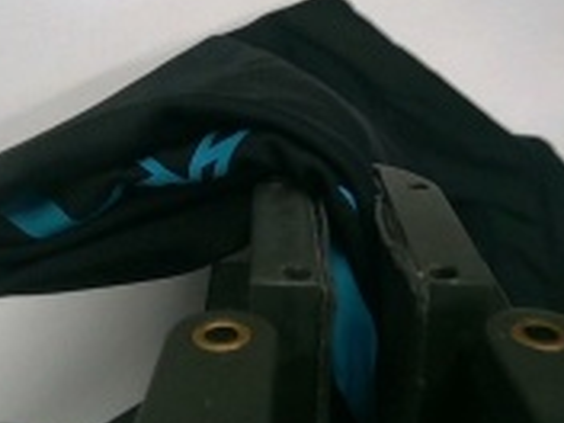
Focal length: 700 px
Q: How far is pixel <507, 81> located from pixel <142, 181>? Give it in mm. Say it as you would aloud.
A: two hundred eight millimetres
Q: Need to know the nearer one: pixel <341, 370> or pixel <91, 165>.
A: pixel <341, 370>
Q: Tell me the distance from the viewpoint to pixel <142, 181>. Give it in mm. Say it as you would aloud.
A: one hundred twenty-two millimetres
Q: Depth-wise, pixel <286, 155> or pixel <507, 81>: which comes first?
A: pixel <286, 155>
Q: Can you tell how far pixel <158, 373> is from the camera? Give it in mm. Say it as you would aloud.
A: sixty-six millimetres
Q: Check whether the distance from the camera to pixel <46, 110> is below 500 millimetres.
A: yes
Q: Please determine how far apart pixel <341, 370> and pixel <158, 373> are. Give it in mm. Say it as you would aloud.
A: thirty-one millimetres
